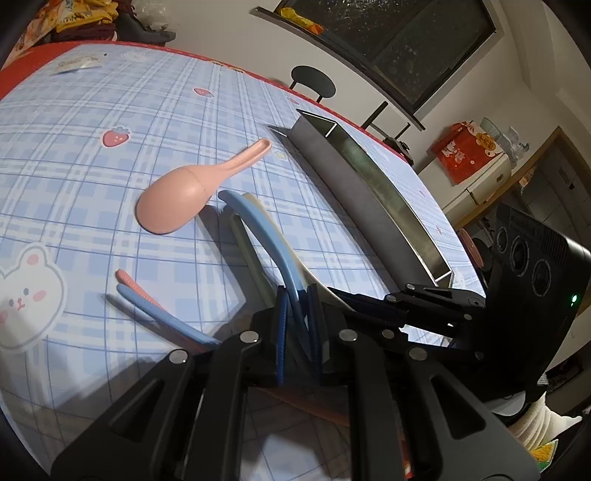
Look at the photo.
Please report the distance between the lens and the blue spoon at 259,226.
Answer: about 0.13 m
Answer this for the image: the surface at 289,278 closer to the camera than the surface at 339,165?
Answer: yes
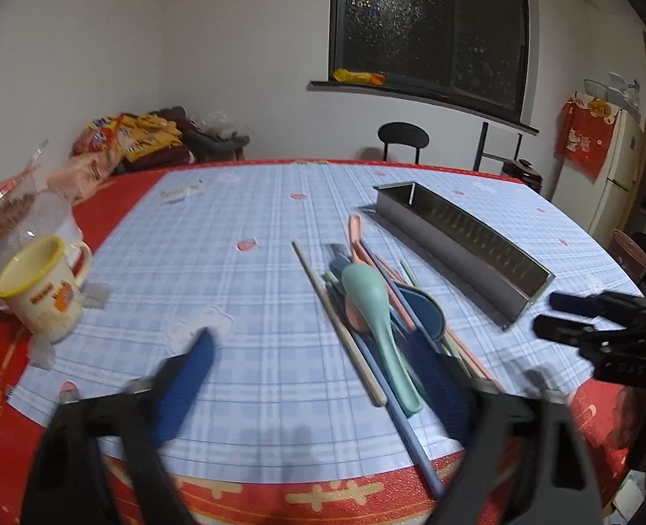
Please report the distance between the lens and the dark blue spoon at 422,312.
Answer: about 0.23 m
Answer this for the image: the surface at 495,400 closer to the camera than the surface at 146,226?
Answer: yes
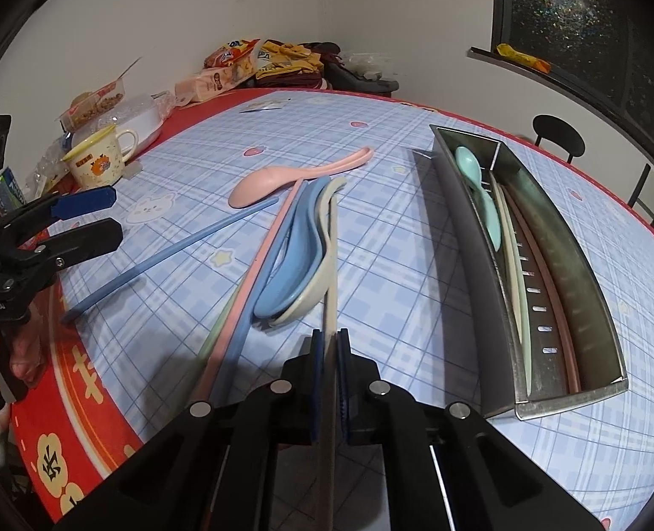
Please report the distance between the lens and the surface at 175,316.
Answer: about 0.14 m
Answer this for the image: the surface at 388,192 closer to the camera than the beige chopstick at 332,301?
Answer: no
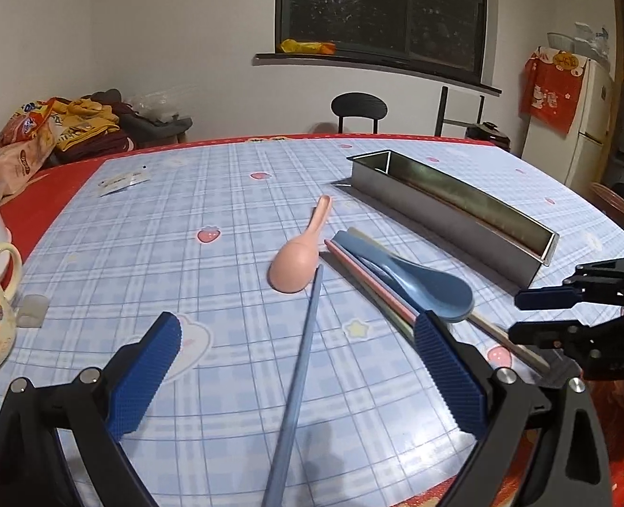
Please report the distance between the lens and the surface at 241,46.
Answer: about 1.00 m
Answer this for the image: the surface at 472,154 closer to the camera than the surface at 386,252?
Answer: no
